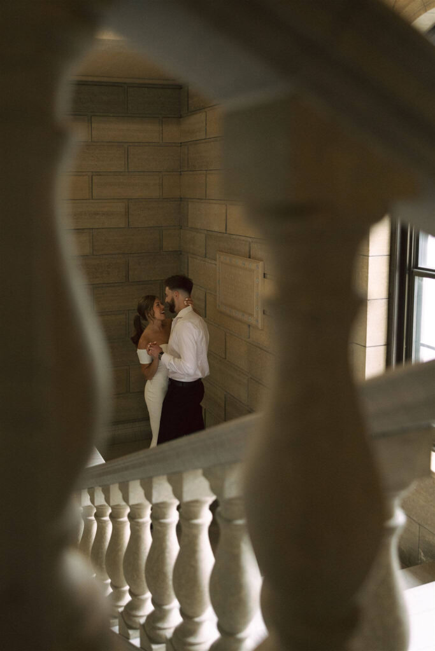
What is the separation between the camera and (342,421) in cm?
56

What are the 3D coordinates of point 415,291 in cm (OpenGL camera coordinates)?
(135, 23, -443)

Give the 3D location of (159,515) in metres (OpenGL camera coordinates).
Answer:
(-0.14, -0.47, -1.59)

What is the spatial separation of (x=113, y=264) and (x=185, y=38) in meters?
7.28

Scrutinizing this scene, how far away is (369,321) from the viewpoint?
448 cm

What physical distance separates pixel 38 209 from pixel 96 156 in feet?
24.2

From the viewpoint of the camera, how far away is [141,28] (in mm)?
457

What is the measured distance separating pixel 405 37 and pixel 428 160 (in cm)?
10

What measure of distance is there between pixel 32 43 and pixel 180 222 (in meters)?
7.58

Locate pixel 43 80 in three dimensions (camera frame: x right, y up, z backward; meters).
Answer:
(-0.11, 0.15, -0.41)

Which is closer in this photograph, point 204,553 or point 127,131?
point 204,553

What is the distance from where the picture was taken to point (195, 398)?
20.1ft

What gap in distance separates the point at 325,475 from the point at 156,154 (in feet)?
24.6

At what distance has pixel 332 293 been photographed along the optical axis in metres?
0.55

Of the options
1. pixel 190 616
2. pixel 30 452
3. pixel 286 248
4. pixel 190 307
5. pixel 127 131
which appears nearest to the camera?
pixel 30 452

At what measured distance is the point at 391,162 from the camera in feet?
1.78

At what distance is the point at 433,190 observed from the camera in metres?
0.58

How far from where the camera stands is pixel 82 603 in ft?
1.69

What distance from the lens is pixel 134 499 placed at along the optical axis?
1.79m

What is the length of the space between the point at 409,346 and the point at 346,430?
4.12 metres

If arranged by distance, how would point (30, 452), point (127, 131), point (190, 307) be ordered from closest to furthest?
point (30, 452) < point (190, 307) < point (127, 131)

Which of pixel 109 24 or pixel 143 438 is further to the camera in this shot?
pixel 143 438
